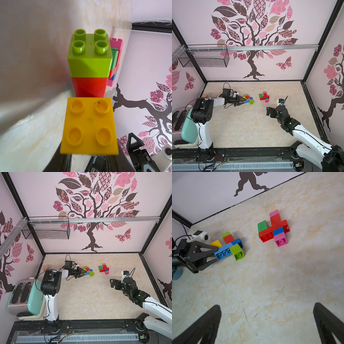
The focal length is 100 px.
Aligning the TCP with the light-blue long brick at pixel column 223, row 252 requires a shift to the left.
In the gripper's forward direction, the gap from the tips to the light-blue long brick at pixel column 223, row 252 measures 23.7 cm.
